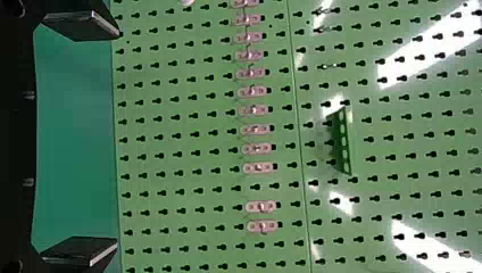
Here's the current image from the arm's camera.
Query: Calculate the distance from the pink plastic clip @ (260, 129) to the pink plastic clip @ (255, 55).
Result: roughly 20.0cm
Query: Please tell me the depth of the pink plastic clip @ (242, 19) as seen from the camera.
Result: roughly 66.4cm
